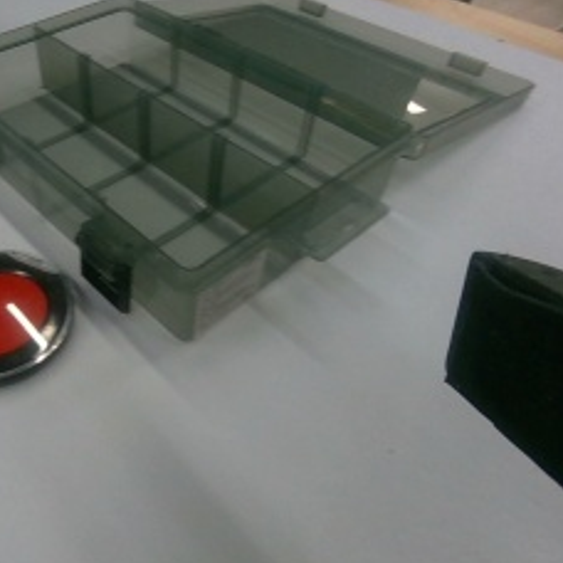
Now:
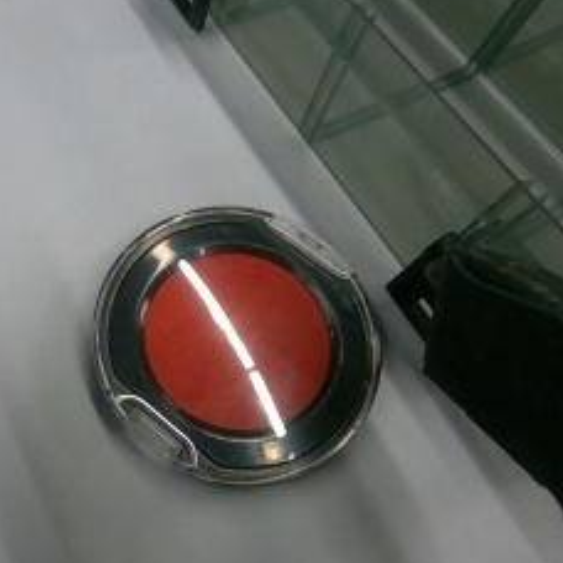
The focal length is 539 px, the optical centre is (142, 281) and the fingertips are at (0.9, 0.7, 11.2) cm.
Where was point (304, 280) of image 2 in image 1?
[31, 277]
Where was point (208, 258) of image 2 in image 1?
out of view
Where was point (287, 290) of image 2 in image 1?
[21, 284]
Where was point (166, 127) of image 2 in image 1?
out of view
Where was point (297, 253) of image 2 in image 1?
[25, 266]
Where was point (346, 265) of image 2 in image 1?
[55, 266]
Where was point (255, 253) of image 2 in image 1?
[2, 270]
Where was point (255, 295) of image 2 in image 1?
[3, 290]
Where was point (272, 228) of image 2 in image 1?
[12, 257]
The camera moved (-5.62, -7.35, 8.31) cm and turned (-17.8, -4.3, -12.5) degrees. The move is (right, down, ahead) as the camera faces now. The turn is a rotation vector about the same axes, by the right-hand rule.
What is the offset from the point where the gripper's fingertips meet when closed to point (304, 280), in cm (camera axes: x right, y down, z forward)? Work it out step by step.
Same point in image 1: (31, 277)
Lens distortion: small
With the camera's turn undone = (31, 277) rotated by (17.8, 4.3, 12.5) degrees = (90, 85)
Shift in x = 90 - 304 = -214 px
Pixels from centre = 90 - 142 = -52 px
Depth = (focal length * move right - pixels from centre * move ahead) / shift = (539 * (-5.62) - (-52) * 8.31) / (-214) = (-3029.18 - (-432.12)) / (-214) = -2597.06 / (-214) = 12.1 cm
Right of the camera = (x - centre x) * depth / focal length = (304 - 142) * 12.1 / 539 = 3.6 cm
Down from the camera = (y - centre y) * depth / focal length = (280 - 281) * 12.1 / 539 = 0.0 cm
Offset = (right, down, depth) - fingertips = (3.6, 0.0, 12.1) - (0.9, 0.7, 11.2) = (2.7, -0.7, 0.9) cm
Between the fingers? maybe
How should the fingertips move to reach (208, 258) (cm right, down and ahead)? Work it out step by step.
Same point in image 1: out of view, so can't triangulate
Depth by eye: about 12.3 cm
Right of the camera = (x - centre x) * depth / focal length = (208 - 142) * 12.3 / 539 = 1.5 cm
Down from the camera = (y - centre y) * depth / focal length = (258 - 281) * 12.3 / 539 = -0.5 cm
Offset = (right, down, depth) - fingertips = (1.5, -0.5, 12.3) - (0.9, 0.7, 11.2) = (0.6, -1.2, 1.1) cm
Between the fingers? maybe
